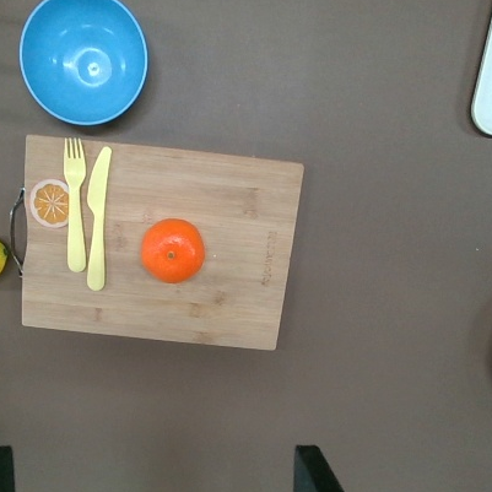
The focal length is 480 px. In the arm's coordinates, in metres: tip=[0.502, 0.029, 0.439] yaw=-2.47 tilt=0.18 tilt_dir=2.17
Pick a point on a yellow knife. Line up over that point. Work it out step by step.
Yellow knife: at (98, 182)
Where the gripper would land: (180, 241)
Error right in the image: about -0.097 m
Error up in the image: about 0.063 m
Image right, in the arm's axes = (cos(yaw), sin(yaw)) = (cos(-2.47), sin(-2.47)) = (-0.783, -0.622)
Image up, in the arm's axes = (-sin(yaw), cos(yaw)) = (0.622, -0.783)
Move = error right * image right + error up * image up = -0.097 * (-0.783, -0.622) + 0.063 * (0.622, -0.783) = (0.115, 0.011) m
Goal = tip + move = (0.502, 0.029) + (0.115, 0.011) = (0.617, 0.040) m
Length of the move = sqrt(0.115^2 + 0.011^2) = 0.116 m
Lined up already (within 0.02 m)? 0.116 >= 0.02, so no
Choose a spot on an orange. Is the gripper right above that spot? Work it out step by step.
Orange: at (172, 249)
Where the gripper would land: (180, 241)
Error right in the image: about -0.009 m
Error up in the image: about -0.008 m
Image right, in the arm's axes = (cos(yaw), sin(yaw)) = (cos(-2.47), sin(-2.47)) = (-0.783, -0.622)
Image up, in the arm's axes = (-sin(yaw), cos(yaw)) = (0.622, -0.783)
Move = error right * image right + error up * image up = -0.009 * (-0.783, -0.622) + (-0.008) * (0.622, -0.783) = (0.002, 0.012) m
Goal = tip + move = (0.502, 0.029) + (0.002, 0.012) = (0.504, 0.041) m
Length of the move = sqrt(0.002^2 + 0.012^2) = 0.012 m
Lined up (within 0.02 m)? 0.012 < 0.02, so yes
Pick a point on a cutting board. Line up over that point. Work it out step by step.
Cutting board: at (239, 200)
Where the gripper would land: (180, 241)
Error right in the image: about 0.071 m
Error up in the image: about 0.038 m
Image right, in the arm's axes = (cos(yaw), sin(yaw)) = (cos(-2.47), sin(-2.47)) = (-0.783, -0.622)
Image up, in the arm's axes = (-sin(yaw), cos(yaw)) = (0.622, -0.783)
Move = error right * image right + error up * image up = 0.071 * (-0.783, -0.622) + 0.038 * (0.622, -0.783) = (-0.032, -0.074) m
Goal = tip + move = (0.502, 0.029) + (-0.032, -0.074) = (0.470, -0.045) m
Length of the move = sqrt((-0.032)^2 + (-0.074)^2) = 0.081 m
Lined up already (within 0.02 m)? 0.081 >= 0.02, so no
